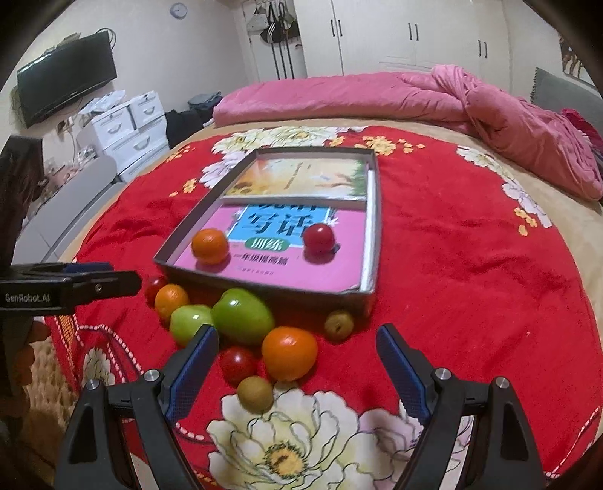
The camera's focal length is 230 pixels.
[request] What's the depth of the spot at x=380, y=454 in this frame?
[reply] about 0.104 m
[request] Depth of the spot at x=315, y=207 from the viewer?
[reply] about 0.288 m
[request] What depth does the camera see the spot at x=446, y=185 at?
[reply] about 0.283 m
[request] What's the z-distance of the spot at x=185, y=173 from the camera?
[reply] about 0.429 m
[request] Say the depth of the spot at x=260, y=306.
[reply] about 0.177 m
